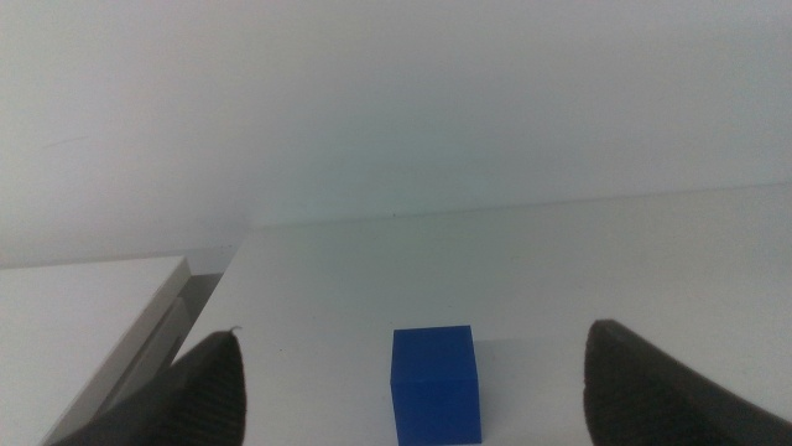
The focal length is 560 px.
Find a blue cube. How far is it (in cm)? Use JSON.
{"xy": [433, 364], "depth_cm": 31.8}
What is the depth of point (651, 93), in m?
0.567
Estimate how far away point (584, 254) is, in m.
0.520
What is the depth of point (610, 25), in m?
0.539
